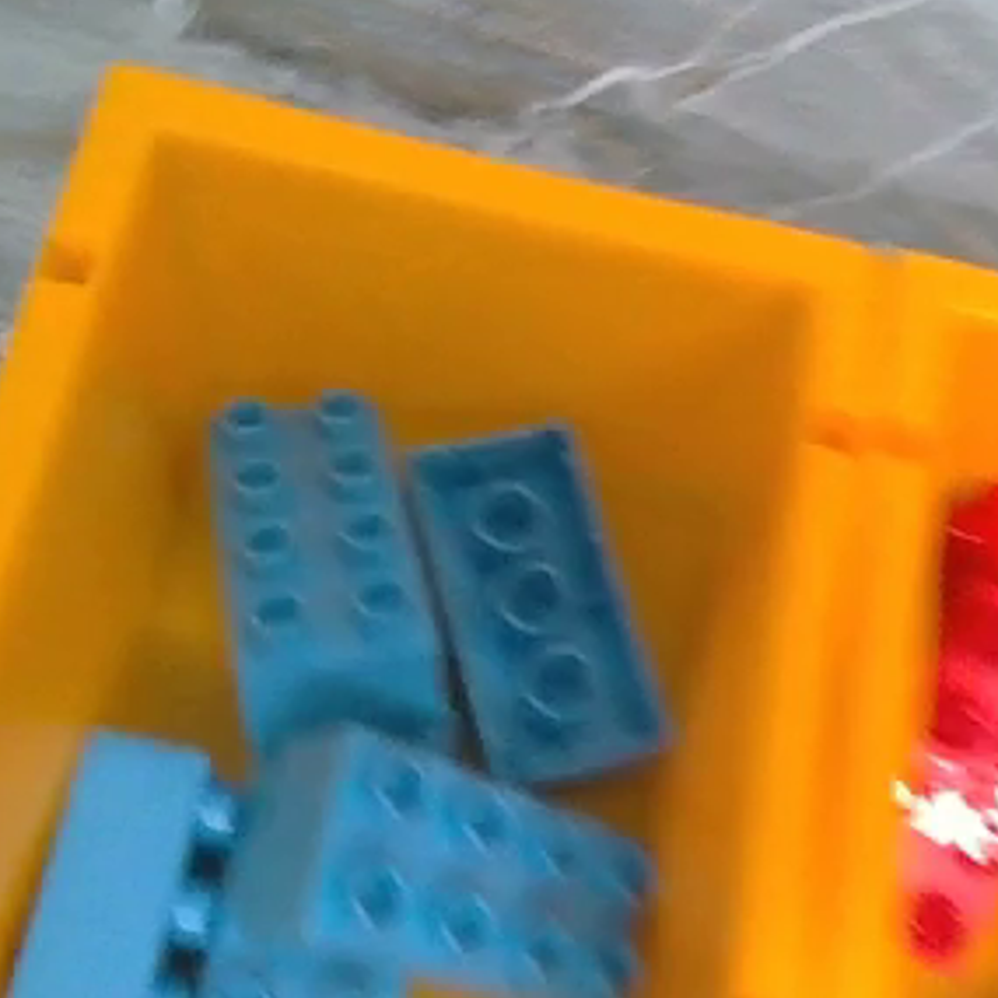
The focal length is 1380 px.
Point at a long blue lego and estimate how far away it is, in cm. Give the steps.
Location: (562, 688)
Endpoints: (486, 438), (586, 774)
Apparent size = √((586 - 486)² + (774 - 438)²) = 351 px
Physical size ≈ 6.5 cm
Distance = focal length × physical size / apparent size = 1380 × 6.5 / 351 = 25.6 cm
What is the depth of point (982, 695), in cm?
23.4
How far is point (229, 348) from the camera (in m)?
0.246
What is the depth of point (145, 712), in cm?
24.6
